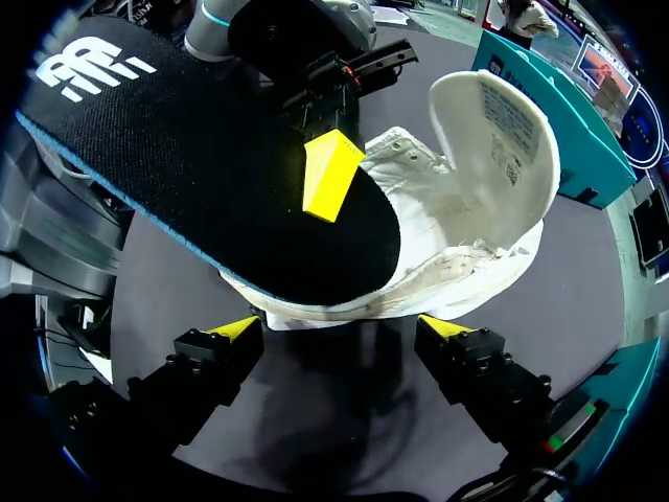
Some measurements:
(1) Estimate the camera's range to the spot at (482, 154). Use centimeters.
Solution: 9.4
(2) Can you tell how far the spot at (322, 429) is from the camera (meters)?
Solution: 0.147
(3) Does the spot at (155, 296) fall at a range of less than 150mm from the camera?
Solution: No.
